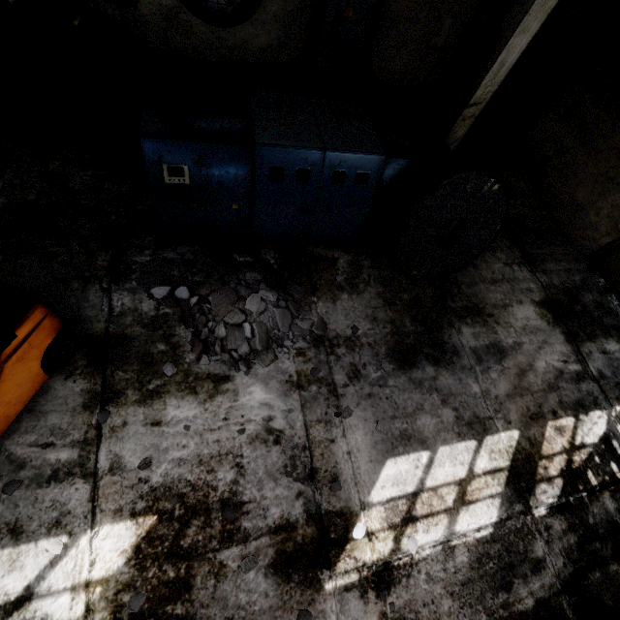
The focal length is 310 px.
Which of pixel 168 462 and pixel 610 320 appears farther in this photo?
pixel 610 320

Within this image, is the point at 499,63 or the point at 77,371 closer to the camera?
the point at 77,371

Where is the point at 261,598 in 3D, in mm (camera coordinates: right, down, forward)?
(-574, 3381, 3637)

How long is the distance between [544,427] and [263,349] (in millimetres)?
5189

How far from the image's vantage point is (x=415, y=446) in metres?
4.86

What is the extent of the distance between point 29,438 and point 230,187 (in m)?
4.23

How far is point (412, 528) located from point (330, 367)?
2493 mm

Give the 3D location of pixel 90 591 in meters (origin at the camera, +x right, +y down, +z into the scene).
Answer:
(-2.37, 3.04, 3.34)

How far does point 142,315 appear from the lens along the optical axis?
4809 millimetres

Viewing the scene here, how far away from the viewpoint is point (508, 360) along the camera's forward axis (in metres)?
6.03

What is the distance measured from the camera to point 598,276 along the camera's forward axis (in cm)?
789

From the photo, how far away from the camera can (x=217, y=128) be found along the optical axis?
14.8 ft

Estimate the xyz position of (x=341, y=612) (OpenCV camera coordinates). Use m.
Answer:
(0.38, 3.66, 3.74)

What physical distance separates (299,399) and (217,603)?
98.0 inches

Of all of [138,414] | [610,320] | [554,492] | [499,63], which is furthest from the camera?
[610,320]

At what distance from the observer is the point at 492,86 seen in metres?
6.80

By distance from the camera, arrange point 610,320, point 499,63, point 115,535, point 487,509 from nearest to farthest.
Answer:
point 115,535
point 487,509
point 499,63
point 610,320

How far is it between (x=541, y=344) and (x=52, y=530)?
27.6 feet

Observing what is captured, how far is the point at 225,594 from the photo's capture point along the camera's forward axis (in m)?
3.58

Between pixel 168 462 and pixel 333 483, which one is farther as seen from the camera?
pixel 333 483

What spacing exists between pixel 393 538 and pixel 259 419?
2.43 m

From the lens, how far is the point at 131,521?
368cm

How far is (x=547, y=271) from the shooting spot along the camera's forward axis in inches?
296
